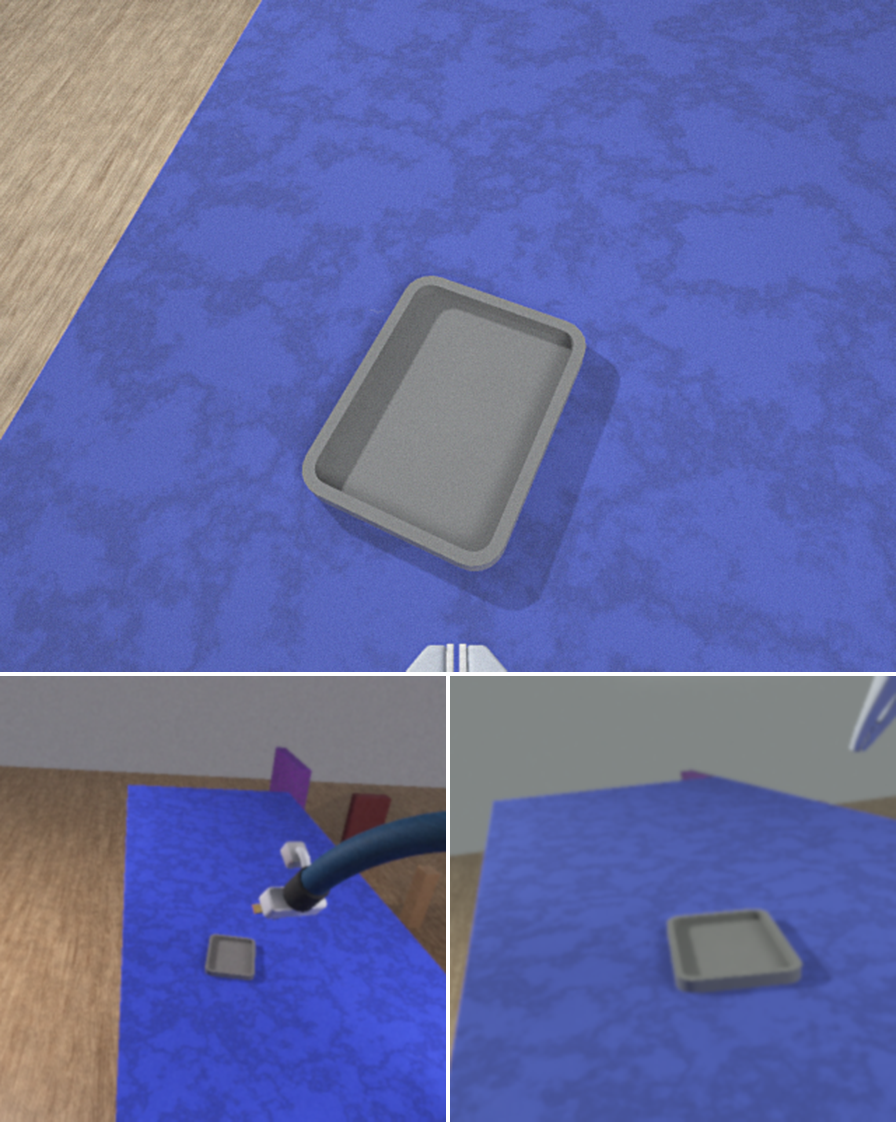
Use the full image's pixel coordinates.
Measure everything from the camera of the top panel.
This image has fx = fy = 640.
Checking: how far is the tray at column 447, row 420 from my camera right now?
33.6cm.

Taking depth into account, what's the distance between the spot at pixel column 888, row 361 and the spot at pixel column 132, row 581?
40.1cm.

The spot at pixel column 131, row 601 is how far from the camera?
30.4cm.

